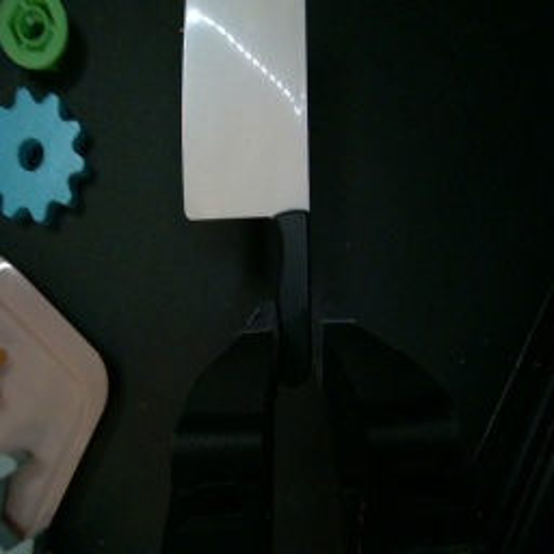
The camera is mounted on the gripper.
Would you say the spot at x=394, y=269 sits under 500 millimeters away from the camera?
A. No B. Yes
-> B. Yes
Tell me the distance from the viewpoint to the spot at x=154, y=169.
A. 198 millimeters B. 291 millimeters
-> A. 198 millimeters
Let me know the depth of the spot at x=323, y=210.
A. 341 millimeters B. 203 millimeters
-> B. 203 millimeters
